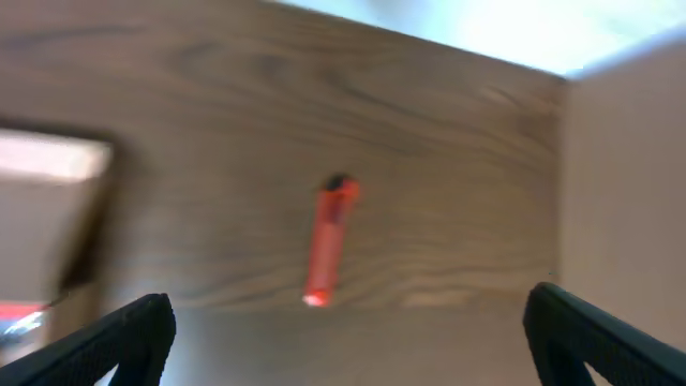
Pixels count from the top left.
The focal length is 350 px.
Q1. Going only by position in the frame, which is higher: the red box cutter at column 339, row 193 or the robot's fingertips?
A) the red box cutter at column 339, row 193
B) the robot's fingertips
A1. A) the red box cutter at column 339, row 193

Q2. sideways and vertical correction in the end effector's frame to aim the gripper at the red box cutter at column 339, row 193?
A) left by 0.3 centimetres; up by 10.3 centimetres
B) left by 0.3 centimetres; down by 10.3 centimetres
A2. B) left by 0.3 centimetres; down by 10.3 centimetres

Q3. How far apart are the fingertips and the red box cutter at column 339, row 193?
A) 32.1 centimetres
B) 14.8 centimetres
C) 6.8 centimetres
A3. A) 32.1 centimetres

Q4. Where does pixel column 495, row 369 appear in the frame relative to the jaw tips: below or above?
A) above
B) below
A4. B) below

